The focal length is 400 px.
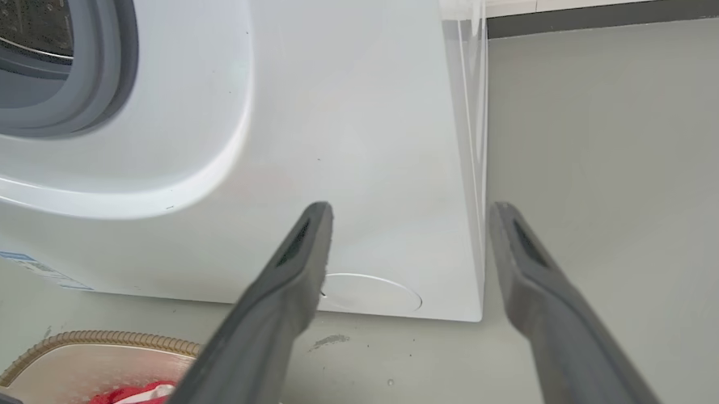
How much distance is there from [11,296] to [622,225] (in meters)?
0.938

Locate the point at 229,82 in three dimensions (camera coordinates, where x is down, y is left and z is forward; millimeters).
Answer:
(-67, 72, 229)

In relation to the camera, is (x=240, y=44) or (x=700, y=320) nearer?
(x=240, y=44)

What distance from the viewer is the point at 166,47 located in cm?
22.3

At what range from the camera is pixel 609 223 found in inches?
18.56

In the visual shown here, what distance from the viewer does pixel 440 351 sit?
44.5 centimetres

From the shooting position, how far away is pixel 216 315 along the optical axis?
54.6cm

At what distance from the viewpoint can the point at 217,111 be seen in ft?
0.833

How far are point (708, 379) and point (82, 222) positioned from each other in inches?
24.16

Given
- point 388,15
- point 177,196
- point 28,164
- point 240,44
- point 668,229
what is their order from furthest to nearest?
1. point 668,229
2. point 28,164
3. point 177,196
4. point 240,44
5. point 388,15

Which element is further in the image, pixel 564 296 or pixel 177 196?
pixel 177 196

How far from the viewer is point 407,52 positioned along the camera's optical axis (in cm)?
16.8

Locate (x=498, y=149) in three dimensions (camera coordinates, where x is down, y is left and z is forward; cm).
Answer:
(-8.3, -21.5, 59.7)

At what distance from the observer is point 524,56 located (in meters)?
0.711

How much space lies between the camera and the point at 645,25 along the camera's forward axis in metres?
0.661

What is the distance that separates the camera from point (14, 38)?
1.197 feet

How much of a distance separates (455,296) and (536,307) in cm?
31.0

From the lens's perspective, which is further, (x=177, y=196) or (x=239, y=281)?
(x=239, y=281)

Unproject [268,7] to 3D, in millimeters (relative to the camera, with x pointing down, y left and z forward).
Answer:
(-80, 37, 165)

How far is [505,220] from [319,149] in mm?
152

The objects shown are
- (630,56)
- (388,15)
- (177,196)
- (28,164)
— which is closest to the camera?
(388,15)

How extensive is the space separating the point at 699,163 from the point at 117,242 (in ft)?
2.298

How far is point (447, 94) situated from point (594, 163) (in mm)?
451
